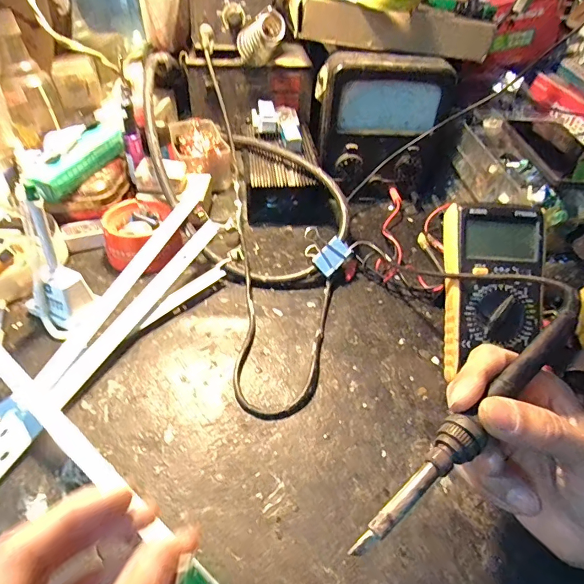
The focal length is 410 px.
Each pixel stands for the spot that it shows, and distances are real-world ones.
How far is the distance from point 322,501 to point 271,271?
261mm

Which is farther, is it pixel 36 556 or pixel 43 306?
pixel 43 306

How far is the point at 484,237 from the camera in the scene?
0.374m

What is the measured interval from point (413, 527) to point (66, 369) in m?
0.297

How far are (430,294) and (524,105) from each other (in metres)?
0.366

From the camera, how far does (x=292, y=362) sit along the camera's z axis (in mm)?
393

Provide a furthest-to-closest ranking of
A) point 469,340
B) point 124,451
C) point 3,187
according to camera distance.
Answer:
point 3,187, point 469,340, point 124,451

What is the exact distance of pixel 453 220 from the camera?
1.257 ft

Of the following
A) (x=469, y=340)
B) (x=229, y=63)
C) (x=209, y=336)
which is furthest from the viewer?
(x=229, y=63)

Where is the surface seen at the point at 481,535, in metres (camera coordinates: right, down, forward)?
(0.134, 0.172, 0.293)

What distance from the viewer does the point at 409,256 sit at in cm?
52.9

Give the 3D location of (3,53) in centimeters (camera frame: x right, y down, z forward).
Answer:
(-35.1, -28.9, 50.3)

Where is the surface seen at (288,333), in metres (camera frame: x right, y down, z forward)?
(-0.004, 0.041, 0.419)

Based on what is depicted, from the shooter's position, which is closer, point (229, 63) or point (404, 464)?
point (404, 464)

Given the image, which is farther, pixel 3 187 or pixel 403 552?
pixel 3 187

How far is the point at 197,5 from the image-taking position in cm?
58.0

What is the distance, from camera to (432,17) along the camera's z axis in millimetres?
517

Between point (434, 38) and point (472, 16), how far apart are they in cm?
5.2

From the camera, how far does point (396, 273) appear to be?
1.607 feet

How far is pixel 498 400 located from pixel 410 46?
0.496 meters

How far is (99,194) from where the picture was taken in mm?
499

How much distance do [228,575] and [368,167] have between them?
48.9 cm

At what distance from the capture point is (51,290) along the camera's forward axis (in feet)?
1.278
